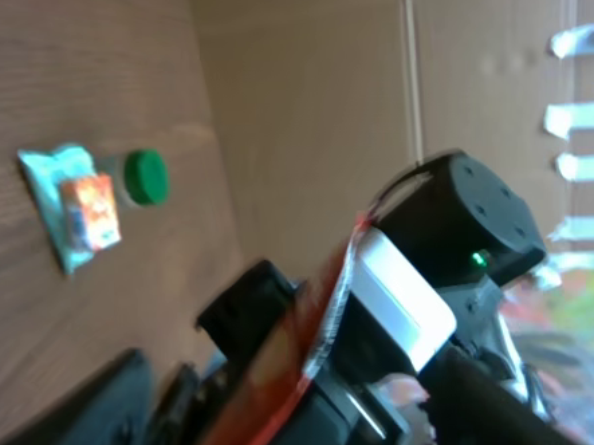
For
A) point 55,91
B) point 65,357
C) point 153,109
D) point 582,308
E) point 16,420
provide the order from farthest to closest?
point 582,308, point 153,109, point 55,91, point 65,357, point 16,420

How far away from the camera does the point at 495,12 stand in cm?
85.3

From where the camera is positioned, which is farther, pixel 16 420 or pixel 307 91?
pixel 307 91

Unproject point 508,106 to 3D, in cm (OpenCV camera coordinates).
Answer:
(43.7, -24.0, 90.2)

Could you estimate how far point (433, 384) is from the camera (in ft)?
0.271

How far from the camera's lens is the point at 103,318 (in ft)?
1.682

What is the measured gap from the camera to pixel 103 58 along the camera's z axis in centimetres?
57.3

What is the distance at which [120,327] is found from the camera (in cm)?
54.4

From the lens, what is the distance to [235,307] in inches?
7.45

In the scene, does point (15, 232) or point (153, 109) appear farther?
point (153, 109)

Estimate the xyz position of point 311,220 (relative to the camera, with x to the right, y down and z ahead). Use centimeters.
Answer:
(3.3, -0.5, 101.2)

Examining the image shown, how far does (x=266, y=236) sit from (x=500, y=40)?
0.644 m

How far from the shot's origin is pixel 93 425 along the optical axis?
0.213 ft

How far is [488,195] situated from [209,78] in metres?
0.839

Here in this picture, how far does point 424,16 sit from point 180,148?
0.548m

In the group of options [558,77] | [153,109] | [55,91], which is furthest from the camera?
[558,77]

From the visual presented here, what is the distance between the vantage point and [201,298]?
0.800 meters

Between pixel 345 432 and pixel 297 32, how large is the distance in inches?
34.36

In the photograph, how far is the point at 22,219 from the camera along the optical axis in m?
0.409

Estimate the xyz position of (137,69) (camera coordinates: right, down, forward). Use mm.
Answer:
(-246, -236, 659)

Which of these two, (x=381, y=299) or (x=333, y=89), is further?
(x=333, y=89)

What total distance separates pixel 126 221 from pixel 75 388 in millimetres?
218

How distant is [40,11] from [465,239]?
50.5 centimetres
